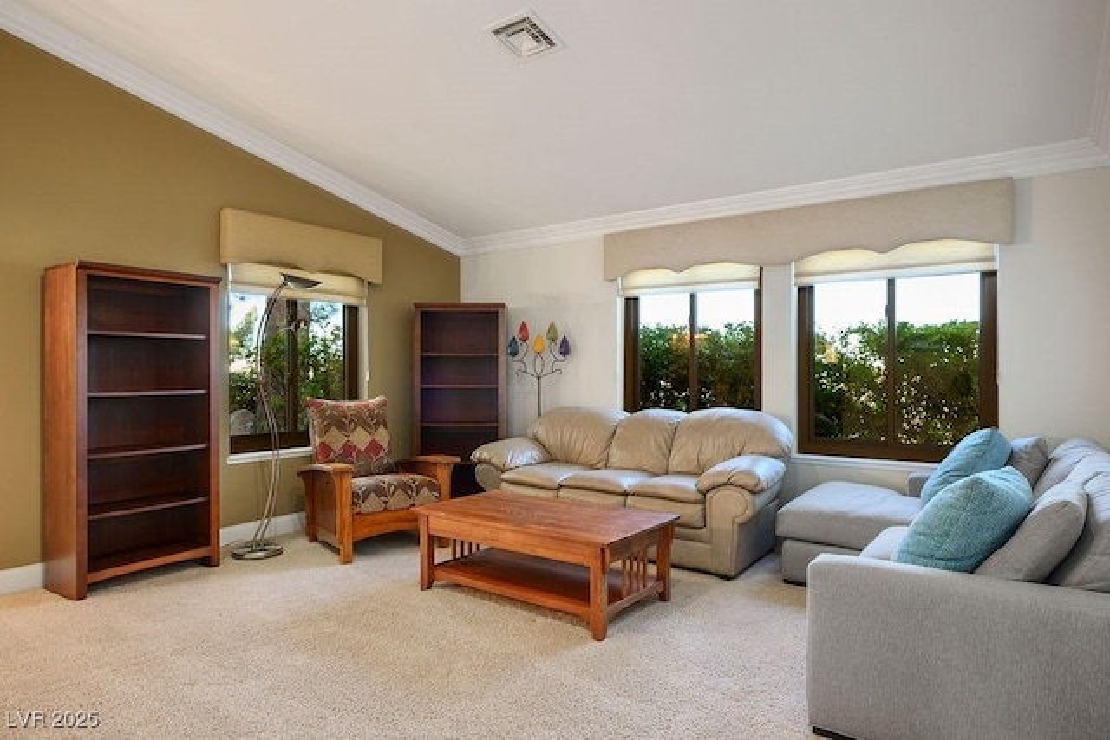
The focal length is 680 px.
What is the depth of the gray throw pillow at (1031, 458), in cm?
333.4
